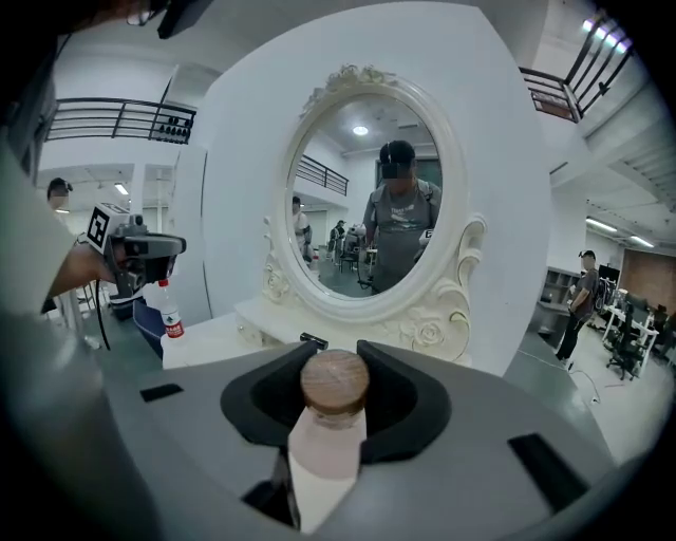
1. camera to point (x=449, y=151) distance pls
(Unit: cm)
Close to 22.5 centimetres.
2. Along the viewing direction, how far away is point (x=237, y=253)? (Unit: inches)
Somewhere near 29.3 inches.
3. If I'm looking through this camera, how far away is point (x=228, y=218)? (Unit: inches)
The depth is 30.5 inches.
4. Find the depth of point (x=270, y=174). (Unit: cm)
Depth: 49.7 centimetres.
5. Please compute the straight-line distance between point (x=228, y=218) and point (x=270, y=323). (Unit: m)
Roughly 0.692 metres.
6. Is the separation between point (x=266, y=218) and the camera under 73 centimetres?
yes
